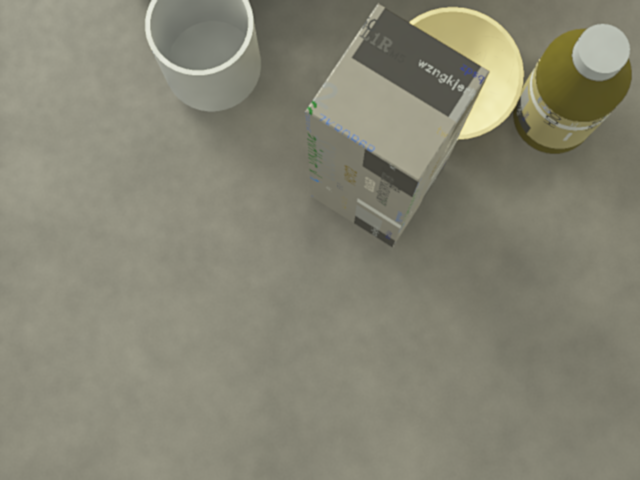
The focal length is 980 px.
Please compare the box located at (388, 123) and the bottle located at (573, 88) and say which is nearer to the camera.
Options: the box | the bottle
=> the box
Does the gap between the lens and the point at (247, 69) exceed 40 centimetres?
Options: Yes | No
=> Yes
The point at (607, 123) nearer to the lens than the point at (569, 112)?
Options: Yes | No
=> No
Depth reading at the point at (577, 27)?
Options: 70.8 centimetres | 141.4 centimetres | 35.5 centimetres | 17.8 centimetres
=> 70.8 centimetres
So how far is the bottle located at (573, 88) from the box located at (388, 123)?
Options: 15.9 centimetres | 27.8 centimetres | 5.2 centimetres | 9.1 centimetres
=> 15.9 centimetres
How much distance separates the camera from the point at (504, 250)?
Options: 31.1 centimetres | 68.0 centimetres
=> 68.0 centimetres
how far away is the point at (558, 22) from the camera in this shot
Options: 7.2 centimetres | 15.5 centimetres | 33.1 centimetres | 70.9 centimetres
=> 70.9 centimetres
